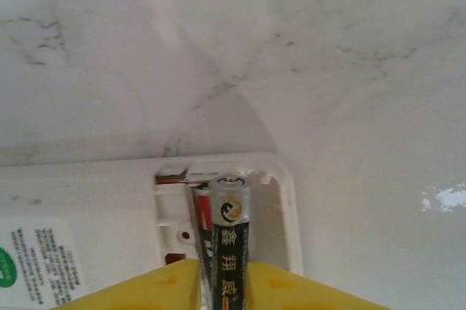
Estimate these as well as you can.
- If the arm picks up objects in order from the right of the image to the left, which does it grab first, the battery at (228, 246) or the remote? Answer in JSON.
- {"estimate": "the battery"}
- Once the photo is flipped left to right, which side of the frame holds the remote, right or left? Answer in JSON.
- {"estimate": "right"}
